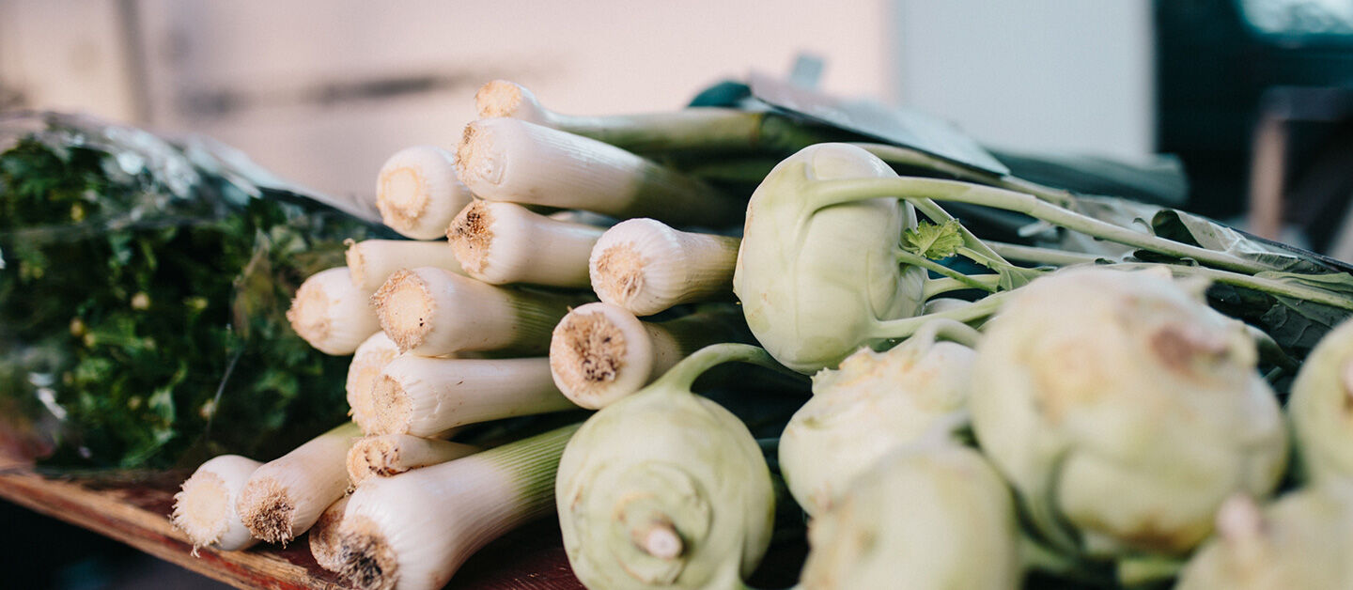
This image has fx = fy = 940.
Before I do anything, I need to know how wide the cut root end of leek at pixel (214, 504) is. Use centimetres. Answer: Around 3.3 cm, I'd say.
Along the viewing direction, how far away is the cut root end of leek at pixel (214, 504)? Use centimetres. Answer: Around 34.8 cm.
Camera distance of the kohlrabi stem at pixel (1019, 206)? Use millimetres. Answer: 289 mm, roughly.
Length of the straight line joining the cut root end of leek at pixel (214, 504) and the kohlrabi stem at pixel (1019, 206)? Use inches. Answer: They're about 11.8 in apart.
